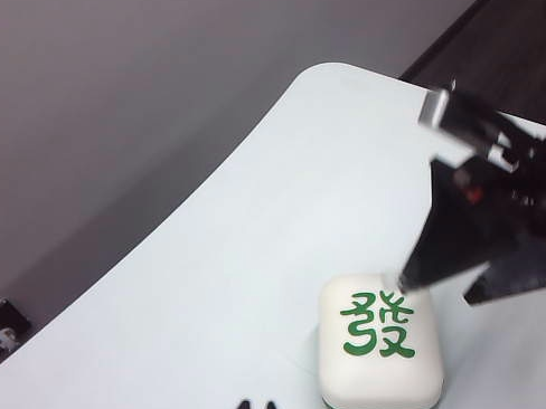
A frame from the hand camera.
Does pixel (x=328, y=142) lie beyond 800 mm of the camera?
Nope
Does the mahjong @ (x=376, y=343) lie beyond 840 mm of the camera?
Nope
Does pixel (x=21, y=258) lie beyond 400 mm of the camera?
Yep
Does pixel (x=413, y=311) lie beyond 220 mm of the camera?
Yep
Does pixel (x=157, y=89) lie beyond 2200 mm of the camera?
Nope
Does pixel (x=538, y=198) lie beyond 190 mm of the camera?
Yep
